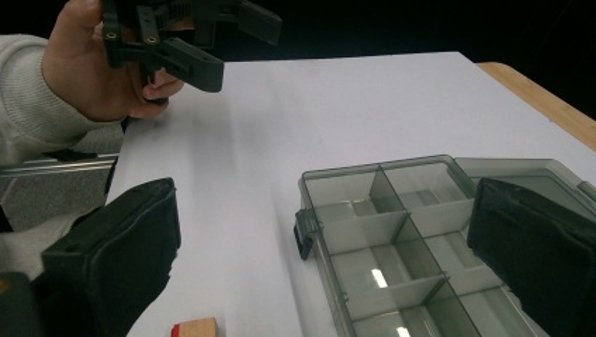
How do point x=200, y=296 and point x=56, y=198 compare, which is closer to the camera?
point x=200, y=296
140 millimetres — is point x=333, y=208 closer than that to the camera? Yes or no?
no
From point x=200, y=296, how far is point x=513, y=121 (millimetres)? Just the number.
398
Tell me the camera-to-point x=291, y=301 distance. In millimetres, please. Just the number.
204
